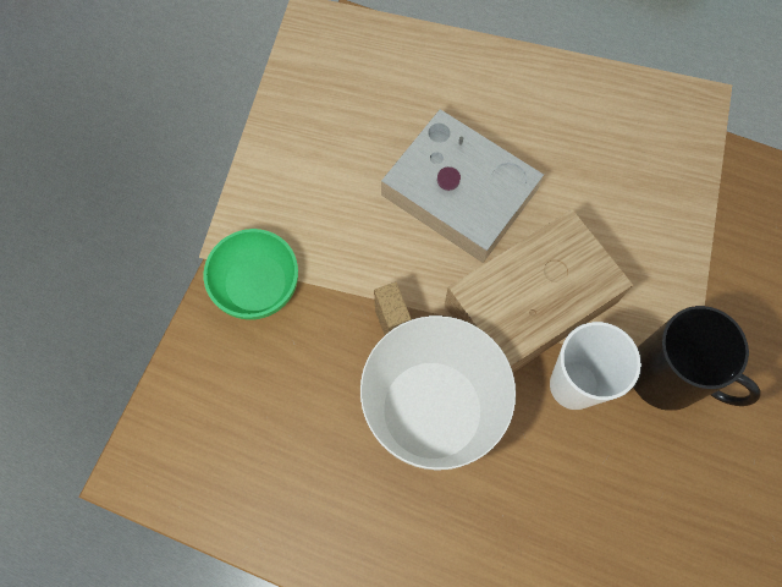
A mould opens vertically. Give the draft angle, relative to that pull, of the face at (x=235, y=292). about 89°
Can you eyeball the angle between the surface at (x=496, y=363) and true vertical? about 8°
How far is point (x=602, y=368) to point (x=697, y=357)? about 11.9 cm
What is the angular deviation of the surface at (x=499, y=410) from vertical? about 12°
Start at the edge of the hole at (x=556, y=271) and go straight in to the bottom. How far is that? about 0.4 cm
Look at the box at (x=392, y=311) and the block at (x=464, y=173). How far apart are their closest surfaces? about 10.0 cm
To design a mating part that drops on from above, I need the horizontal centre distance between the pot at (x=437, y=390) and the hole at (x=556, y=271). about 19.3 cm
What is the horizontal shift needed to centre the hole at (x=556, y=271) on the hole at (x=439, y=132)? about 22.0 cm
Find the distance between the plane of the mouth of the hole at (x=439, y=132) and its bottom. about 1.8 cm
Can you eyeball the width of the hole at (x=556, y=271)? about 2.7 cm
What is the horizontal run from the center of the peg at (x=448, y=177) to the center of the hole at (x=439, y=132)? about 6.3 cm
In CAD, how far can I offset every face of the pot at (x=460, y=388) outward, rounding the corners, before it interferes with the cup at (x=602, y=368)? about 4.7 cm
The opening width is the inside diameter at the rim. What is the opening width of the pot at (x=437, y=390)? about 14.9 cm
